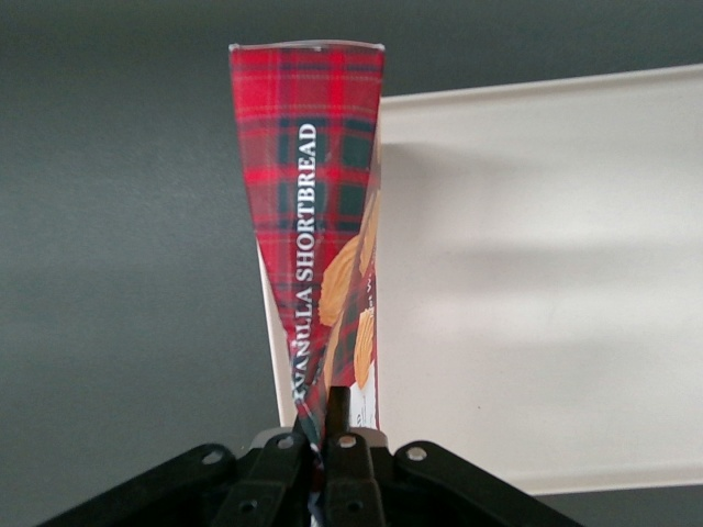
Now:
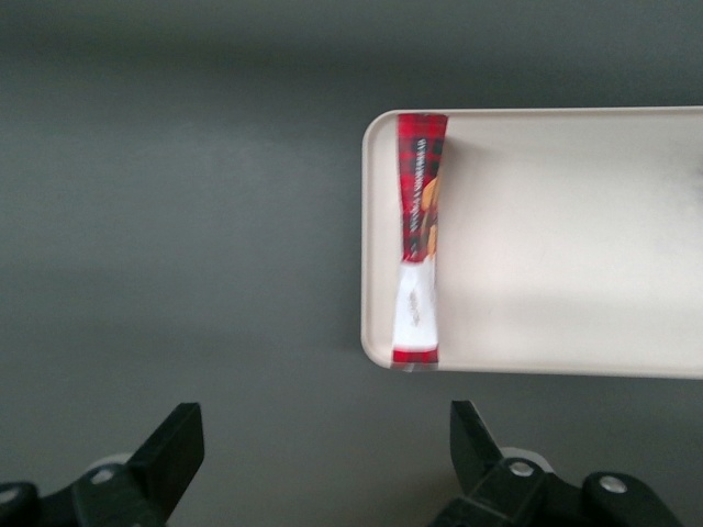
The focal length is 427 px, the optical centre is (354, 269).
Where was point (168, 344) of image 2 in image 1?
out of view
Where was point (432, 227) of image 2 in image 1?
[362, 317]
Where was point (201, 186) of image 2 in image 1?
[7, 255]
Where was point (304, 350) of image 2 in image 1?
hidden
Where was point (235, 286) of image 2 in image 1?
[86, 402]
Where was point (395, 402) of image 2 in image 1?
out of view
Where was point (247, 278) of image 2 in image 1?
[103, 389]
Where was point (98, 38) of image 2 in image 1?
out of view
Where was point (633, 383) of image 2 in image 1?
out of view
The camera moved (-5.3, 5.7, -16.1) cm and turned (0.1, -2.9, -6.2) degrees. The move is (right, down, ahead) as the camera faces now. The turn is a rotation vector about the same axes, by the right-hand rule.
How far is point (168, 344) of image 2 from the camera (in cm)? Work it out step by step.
Same point in image 1: out of view, so can't triangulate
Depth by eye ~ 49.0 cm
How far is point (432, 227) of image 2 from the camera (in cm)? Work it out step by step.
Same point in image 1: (362, 317)
Lens distortion: small
With the camera's turn undone = (362, 317) rotated by (-0.1, 2.9, 6.2) degrees = (378, 320)
Shift in y = 320 - 227 = 93 px
Pixels from centre = 320 - 269 = 51 px
Depth = (focal length * move down - pixels from centre * move ahead) / shift = (427 * 5.7 - 51 * (-16.1)) / 93 = (2433.9 - (-821.1)) / 93 = 3255 / 93 = 35.0 cm
